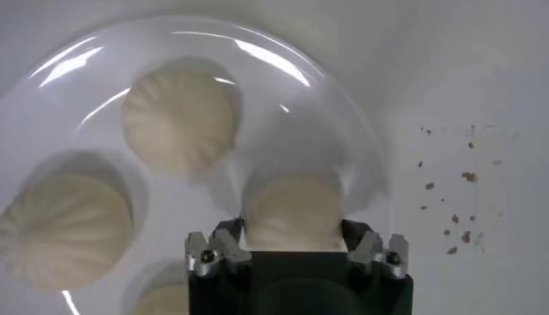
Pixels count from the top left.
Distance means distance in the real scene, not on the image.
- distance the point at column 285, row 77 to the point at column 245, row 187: 96 millimeters
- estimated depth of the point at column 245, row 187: 237 millimeters
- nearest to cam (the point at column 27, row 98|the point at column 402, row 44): The point at column 27, row 98
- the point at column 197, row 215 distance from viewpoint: 233 millimeters
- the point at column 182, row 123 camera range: 203 millimeters
